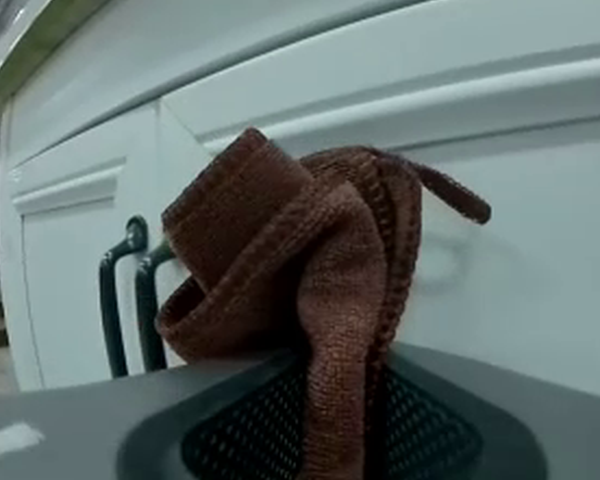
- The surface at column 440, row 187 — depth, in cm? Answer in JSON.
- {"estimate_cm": 10.4}
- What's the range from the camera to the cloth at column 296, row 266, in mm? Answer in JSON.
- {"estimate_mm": 87}
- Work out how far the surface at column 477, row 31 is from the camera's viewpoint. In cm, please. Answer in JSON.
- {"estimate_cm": 7.9}
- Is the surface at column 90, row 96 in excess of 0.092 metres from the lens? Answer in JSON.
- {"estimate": true}
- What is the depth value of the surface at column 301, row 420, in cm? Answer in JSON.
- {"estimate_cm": 9.7}
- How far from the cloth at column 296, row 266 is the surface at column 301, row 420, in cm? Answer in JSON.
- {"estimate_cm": 4.9}
